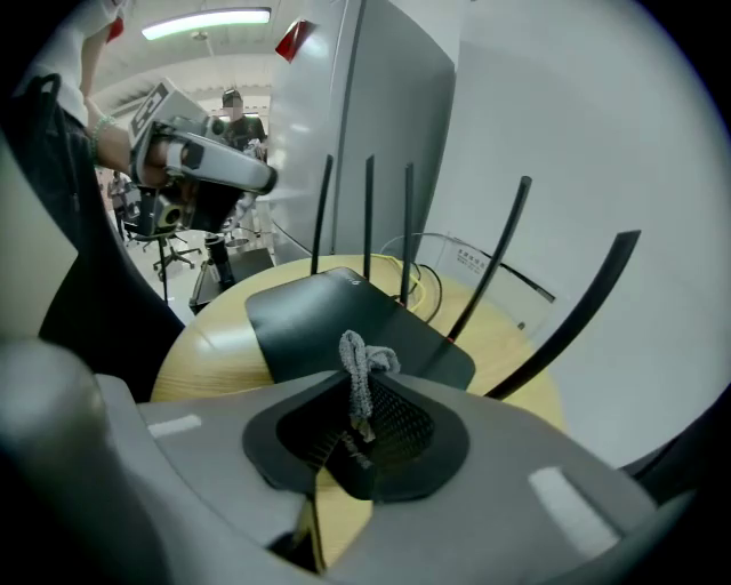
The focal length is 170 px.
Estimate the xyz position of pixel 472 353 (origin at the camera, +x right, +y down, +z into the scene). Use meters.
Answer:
(0.159, 0.099, 0.223)

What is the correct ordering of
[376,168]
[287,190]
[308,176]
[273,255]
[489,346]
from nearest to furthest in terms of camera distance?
[489,346], [308,176], [376,168], [287,190], [273,255]

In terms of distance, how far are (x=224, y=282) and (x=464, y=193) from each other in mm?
889

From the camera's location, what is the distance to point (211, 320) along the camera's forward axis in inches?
8.07

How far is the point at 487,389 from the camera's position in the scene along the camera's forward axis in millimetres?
176

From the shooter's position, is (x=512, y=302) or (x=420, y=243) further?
(x=420, y=243)

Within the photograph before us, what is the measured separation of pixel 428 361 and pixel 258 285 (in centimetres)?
30.1

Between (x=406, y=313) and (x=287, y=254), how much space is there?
57.9 cm

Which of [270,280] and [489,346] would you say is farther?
[270,280]

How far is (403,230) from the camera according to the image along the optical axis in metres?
0.674

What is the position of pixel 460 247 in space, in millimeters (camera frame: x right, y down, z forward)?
(250, -105, 410)

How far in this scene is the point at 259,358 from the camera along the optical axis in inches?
7.00

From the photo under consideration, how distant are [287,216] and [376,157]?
0.351 meters

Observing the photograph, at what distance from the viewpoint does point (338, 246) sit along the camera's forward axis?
49.5cm

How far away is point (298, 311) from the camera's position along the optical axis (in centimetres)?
19.4

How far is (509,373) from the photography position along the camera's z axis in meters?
0.195

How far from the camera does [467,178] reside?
0.348 meters

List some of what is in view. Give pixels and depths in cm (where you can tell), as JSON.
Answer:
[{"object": "cloth", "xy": [358, 365], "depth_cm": 10.4}, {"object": "router", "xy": [342, 321], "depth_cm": 19.1}, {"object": "smooth grey wall", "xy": [593, 136]}]
